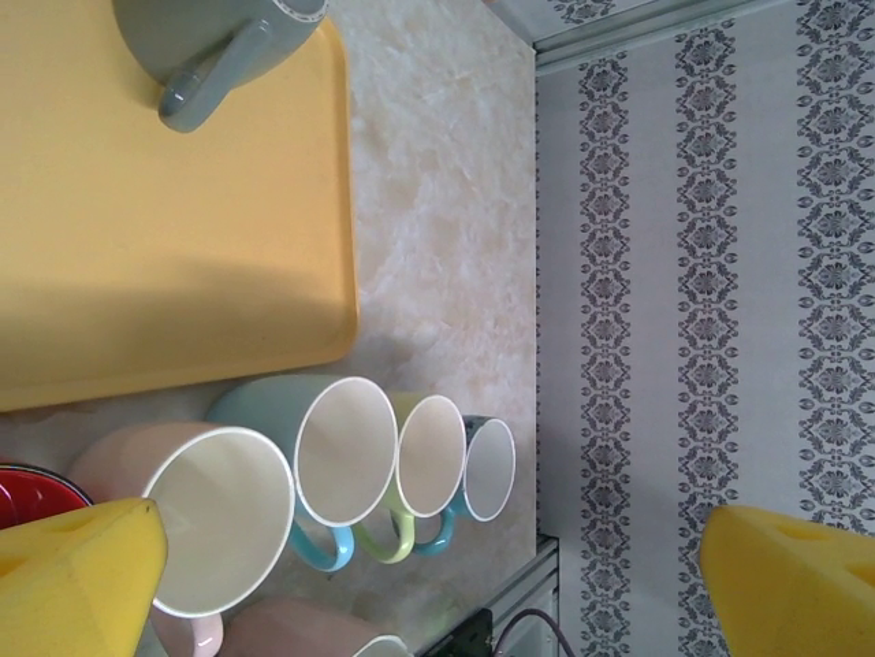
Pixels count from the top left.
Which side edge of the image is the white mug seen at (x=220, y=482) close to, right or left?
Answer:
left
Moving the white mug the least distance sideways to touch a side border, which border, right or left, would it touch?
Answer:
left
